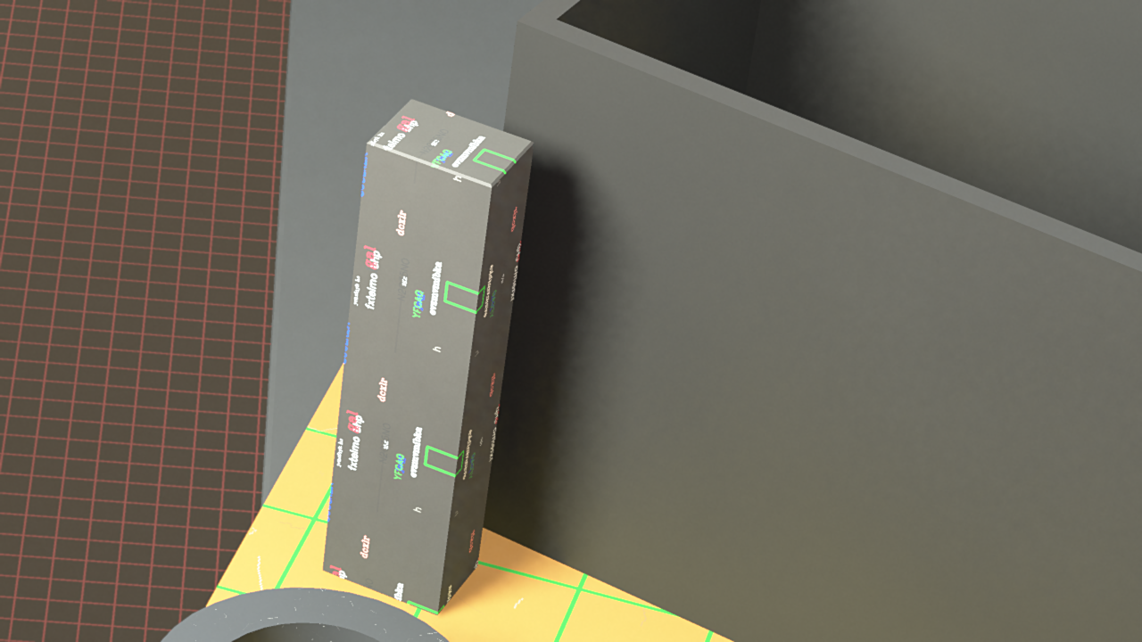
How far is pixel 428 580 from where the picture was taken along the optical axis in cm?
144.2

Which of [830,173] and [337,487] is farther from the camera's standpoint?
[337,487]

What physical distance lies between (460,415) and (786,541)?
12.8 cm

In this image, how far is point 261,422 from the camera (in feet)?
9.860

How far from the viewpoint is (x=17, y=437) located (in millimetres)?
2955

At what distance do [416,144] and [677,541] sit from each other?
0.193 meters

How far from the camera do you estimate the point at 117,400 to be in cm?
300.6

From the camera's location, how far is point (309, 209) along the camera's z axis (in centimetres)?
165.5

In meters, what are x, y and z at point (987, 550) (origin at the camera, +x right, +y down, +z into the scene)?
(0.145, 0.080, 1.377)

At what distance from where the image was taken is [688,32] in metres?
1.496

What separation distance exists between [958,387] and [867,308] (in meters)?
0.041

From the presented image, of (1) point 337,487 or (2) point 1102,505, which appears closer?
(2) point 1102,505

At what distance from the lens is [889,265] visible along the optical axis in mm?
1340

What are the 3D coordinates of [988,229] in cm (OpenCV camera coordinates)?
(13.9, -3.0, 131.3)

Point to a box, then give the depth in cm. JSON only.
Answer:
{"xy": [425, 353], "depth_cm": 138.8}

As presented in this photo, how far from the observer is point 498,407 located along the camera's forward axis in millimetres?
1431

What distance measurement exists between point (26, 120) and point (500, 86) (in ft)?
5.285

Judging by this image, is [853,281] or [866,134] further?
[866,134]
